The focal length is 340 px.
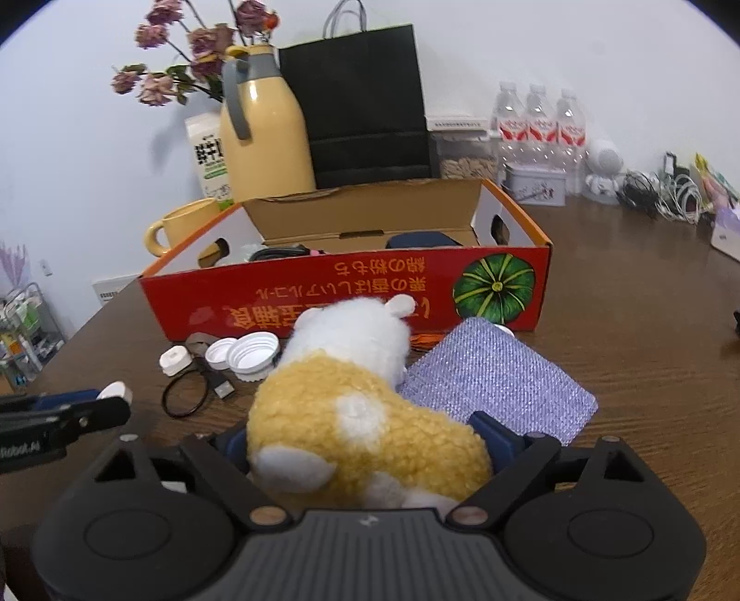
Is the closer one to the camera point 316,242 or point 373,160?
point 316,242

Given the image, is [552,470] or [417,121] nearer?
[552,470]

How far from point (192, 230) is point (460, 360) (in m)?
0.437

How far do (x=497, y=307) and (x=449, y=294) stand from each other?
37mm

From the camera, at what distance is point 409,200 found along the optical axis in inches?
16.00

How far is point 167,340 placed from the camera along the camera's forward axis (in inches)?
11.68

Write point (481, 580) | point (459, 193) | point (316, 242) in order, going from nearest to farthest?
point (481, 580) → point (459, 193) → point (316, 242)

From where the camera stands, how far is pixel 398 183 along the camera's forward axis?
1.291 ft

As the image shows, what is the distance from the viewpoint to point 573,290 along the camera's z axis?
28.6 cm

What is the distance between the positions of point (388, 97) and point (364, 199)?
0.774 ft

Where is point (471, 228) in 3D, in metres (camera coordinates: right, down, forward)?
(0.131, -0.136, 0.417)

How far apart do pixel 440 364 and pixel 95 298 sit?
1426mm

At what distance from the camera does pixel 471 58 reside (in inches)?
19.08

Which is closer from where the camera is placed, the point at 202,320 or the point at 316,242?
the point at 202,320

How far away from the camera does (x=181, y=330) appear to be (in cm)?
27.6

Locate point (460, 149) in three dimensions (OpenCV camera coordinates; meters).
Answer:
(0.150, -0.306, 0.499)

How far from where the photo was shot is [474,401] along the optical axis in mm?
165

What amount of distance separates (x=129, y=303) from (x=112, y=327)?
0.185ft

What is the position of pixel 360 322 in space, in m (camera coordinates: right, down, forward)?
(-0.004, -0.005, 0.145)

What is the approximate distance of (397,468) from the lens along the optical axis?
3.82 inches

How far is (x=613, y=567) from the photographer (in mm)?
34

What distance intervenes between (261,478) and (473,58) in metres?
0.732

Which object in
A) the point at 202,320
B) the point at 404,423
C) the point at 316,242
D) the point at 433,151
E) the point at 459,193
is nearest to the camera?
the point at 404,423
